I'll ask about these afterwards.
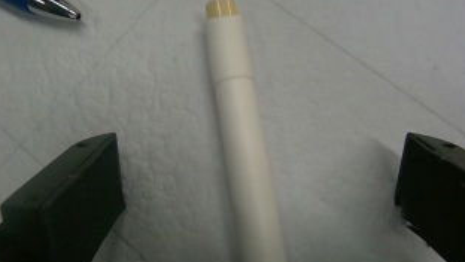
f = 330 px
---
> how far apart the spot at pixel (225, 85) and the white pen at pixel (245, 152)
22 millimeters
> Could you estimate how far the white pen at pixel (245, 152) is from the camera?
98 millimeters
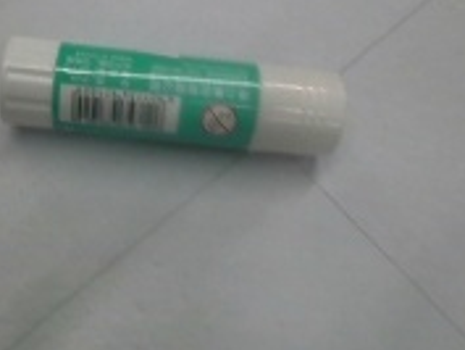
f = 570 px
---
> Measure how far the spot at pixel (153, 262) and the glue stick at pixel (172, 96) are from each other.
47 millimeters
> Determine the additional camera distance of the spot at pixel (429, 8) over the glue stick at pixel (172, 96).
61 millimeters
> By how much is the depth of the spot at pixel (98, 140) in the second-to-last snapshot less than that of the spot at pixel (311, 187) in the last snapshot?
95 millimeters
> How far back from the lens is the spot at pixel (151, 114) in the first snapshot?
109 millimeters
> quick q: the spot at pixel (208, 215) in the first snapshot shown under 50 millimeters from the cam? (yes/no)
no
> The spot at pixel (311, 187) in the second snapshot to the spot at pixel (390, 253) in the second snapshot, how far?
30 millimeters
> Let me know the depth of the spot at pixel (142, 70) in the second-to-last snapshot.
112 millimeters
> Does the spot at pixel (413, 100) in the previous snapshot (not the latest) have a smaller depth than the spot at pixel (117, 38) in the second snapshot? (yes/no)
yes
